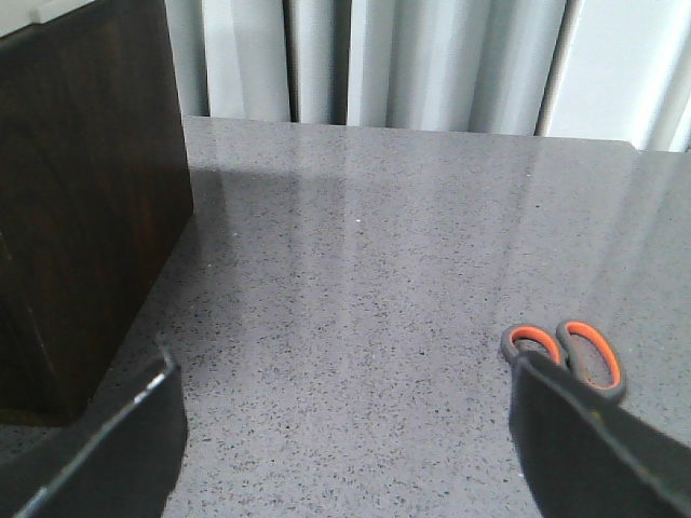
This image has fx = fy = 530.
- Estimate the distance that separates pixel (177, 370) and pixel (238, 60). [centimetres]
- 64.3 cm
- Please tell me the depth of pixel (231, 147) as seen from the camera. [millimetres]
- 649 mm
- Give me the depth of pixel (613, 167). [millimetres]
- 636 mm
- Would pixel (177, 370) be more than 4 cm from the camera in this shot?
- yes
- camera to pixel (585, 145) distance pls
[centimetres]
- 68.7 cm
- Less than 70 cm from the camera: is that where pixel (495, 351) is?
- yes
